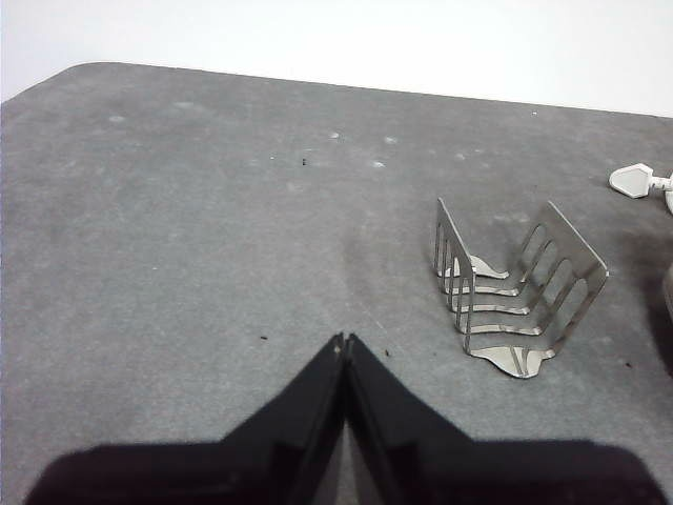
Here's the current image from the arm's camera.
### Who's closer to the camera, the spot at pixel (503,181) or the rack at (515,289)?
the rack at (515,289)

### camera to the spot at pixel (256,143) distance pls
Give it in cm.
around 49.9 centimeters

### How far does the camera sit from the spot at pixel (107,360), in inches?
around 9.9 inches

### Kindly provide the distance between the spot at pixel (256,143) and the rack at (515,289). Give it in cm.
around 30.3 centimeters

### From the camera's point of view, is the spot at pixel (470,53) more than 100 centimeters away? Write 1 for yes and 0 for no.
0

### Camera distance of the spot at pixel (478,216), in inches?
around 16.5 inches

